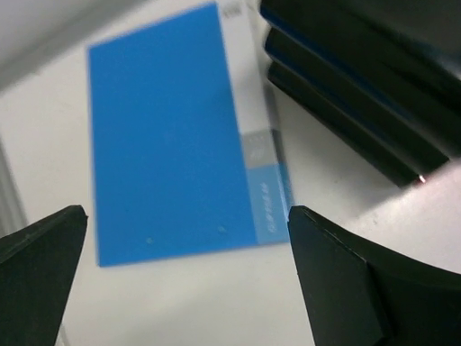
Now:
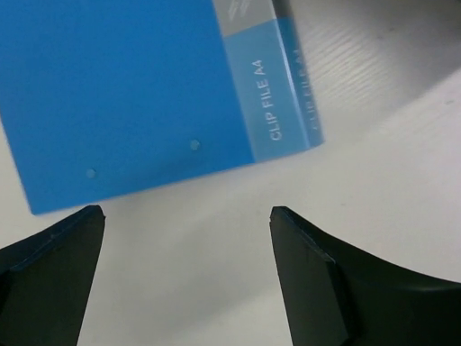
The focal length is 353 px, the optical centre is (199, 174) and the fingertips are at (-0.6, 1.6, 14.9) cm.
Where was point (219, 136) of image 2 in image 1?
[237, 226]
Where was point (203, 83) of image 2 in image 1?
[230, 192]
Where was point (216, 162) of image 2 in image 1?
[233, 242]
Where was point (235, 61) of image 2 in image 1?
[251, 183]
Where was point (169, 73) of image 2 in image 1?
[211, 184]
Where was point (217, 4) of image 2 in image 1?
[245, 151]
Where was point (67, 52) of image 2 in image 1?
[149, 165]
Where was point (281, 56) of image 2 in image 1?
[278, 183]
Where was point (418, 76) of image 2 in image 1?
[356, 204]
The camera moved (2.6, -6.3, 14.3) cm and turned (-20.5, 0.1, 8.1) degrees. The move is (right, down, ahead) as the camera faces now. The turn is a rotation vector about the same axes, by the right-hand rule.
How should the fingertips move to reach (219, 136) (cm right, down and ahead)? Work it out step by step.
In image 1: (237, 226)
Lens distortion: small
Without the rotation = (237, 226) rotated by (20.5, -0.1, -8.1) degrees = (235, 93)
Shift in y = 93 - 136 = -43 px
Pixels from centre = 93 - 174 = -81 px
Depth = (focal length × move down - pixels from centre × move ahead) / shift = (353 × (-6.3) - (-81) × 14.3) / (-43) = (-2223.9 - (-1158.3)) / (-43) = -1065.6 / (-43) = 24.8 cm
Right of the camera = (x - centre x) × depth / focal length = (219 - 199) × 24.8 / 353 = 1.4 cm
Down from the camera = (y - centre y) × depth / focal length = (136 - 174) × 24.8 / 353 = -2.7 cm
From the fingertips = (right, down, depth) - fingertips = (1.4, -2.7, 24.8) - (-0.6, 1.6, 14.9) = (2.0, -4.3, 9.9) cm
Between the fingers? no
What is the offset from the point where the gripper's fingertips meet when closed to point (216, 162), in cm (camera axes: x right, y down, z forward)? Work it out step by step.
In image 1: (233, 242)
Lens distortion: small
Without the rotation = (233, 242) rotated by (20.5, -0.1, -8.1) degrees = (233, 109)
Shift in y = 109 - 162 = -53 px
Pixels from centre = 109 - 174 = -65 px
Depth = (focal length × move down - pixels from centre × move ahead) / shift = (353 × (-6.3) - (-65) × 14.3) / (-53) = (-2223.9 - (-929.5)) / (-53) = -1294.4 / (-53) = 24.4 cm
Right of the camera = (x - centre x) × depth / focal length = (216 - 199) × 24.4 / 353 = 1.2 cm
Down from the camera = (y - centre y) × depth / focal length = (162 - 174) × 24.4 / 353 = -0.8 cm
From the fingertips = (right, down, depth) - fingertips = (1.2, -0.8, 24.4) - (-0.6, 1.6, 14.9) = (1.8, -2.4, 9.5) cm
Between the fingers? no
